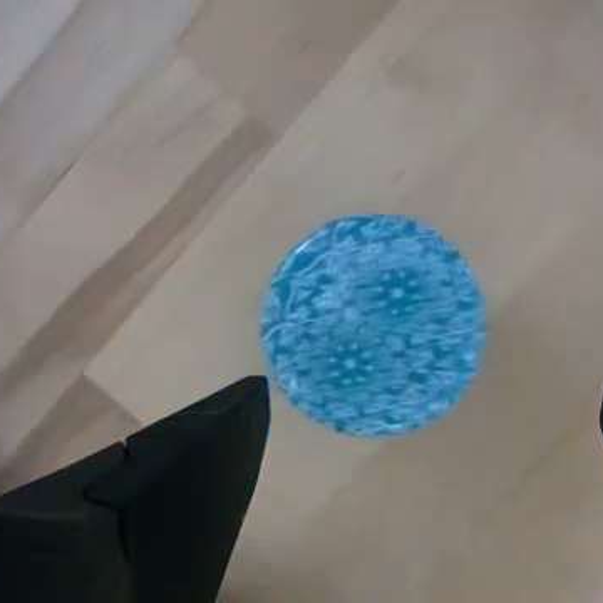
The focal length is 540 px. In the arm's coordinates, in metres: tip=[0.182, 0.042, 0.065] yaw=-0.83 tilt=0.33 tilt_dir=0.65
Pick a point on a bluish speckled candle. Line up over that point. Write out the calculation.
Bluish speckled candle: at (374, 327)
Spot straight below the gripper: (417, 374)
Gap right in the image ≈ -0.011 m
Gap up in the image ≈ 0.013 m
Image right, in the arm's axes = (cos(yaw), sin(yaw)) = (cos(-0.83), sin(-0.83)) = (0.675, -0.738)
Image up, in the arm's axes = (-sin(yaw), cos(yaw)) = (0.738, 0.675)
Move = gap right · image right + gap up · image up = -0.011 · (0.675, -0.738) + 0.013 · (0.738, 0.675) = (0.002, 0.017) m
Target = tip + move = (0.182, 0.042) + (0.002, 0.017) = (0.184, 0.059) m
Length of the move = √(0.002² + 0.017²) = 0.017 m
Lined up before moving (within 0.02 m)? 0.017 < 0.02, so yes
